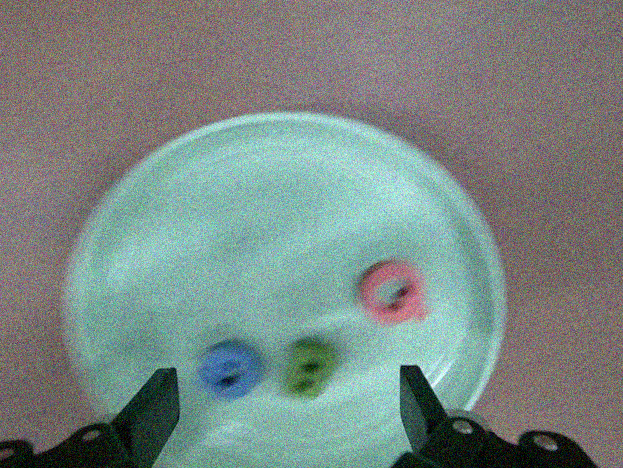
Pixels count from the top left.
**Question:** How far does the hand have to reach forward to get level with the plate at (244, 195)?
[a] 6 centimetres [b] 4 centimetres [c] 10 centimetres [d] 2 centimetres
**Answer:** [d] 2 centimetres

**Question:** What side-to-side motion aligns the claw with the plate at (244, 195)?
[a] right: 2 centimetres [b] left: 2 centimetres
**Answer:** [b] left: 2 centimetres

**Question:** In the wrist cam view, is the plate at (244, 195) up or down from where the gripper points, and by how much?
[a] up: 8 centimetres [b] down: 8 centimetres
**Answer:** [a] up: 8 centimetres

